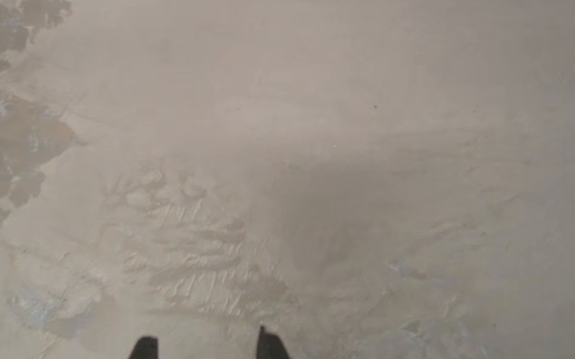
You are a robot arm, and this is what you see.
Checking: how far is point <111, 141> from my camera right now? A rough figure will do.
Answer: about 20 cm
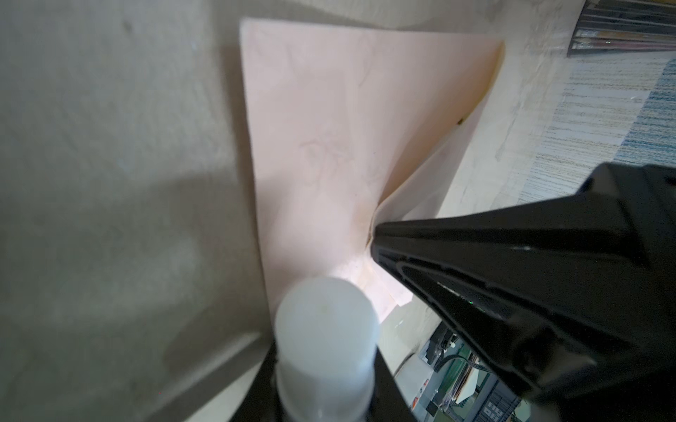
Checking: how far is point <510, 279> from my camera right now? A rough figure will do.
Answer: about 7 cm
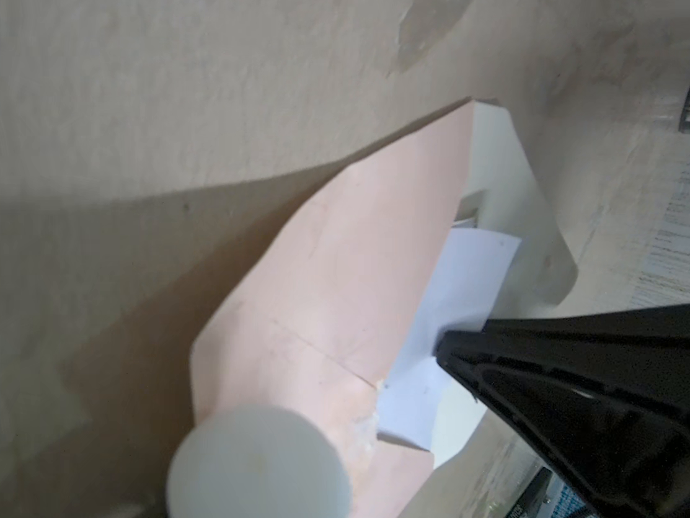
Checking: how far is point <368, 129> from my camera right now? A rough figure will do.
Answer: about 10 cm
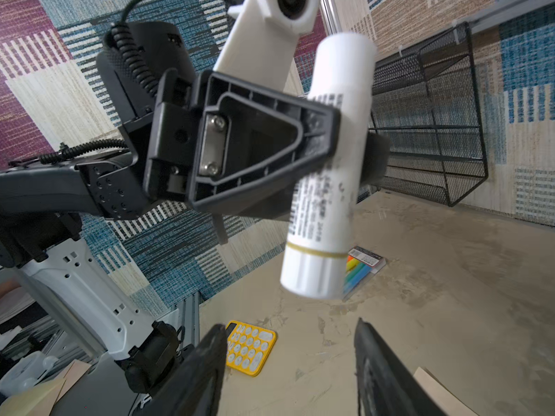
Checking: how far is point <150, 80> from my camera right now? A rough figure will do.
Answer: about 18 cm
